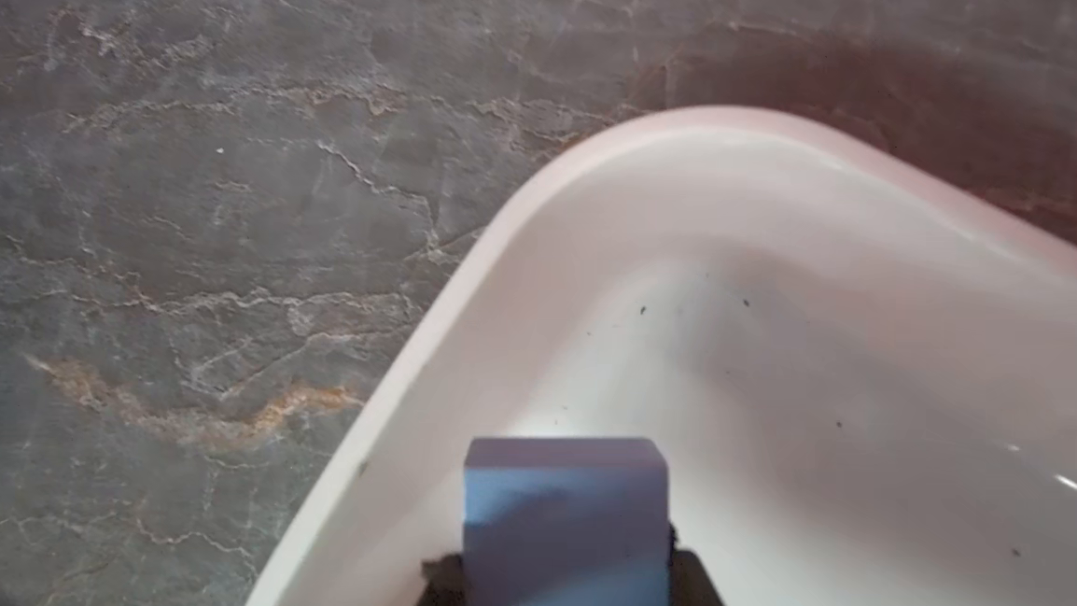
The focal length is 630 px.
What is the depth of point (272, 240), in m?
0.209
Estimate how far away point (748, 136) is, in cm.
11.5
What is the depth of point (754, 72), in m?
0.190
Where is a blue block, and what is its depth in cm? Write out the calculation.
Pixel: (564, 522)
Endpoints: (463, 556), (668, 557)
Size in pixels = √((668 − 463)² + (557 − 556)²) = 205 px
Physical size ≈ 2.9 cm
Distance from the camera = focal length × physical size ÷ size in pixels = 630 × 2.9 ÷ 205 = 8.9 cm
